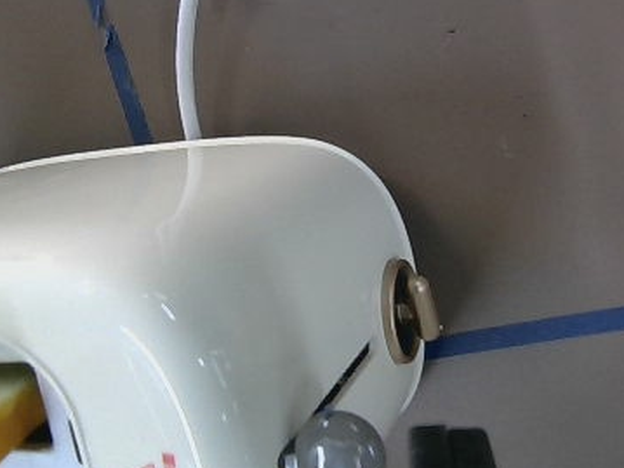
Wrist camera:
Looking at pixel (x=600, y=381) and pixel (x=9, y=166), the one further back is pixel (x=9, y=166).
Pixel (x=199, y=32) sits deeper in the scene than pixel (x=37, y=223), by 9.9 cm.
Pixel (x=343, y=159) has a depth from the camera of 31.7 cm.
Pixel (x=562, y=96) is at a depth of 30.3 cm.
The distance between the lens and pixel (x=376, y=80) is 32.8 cm.
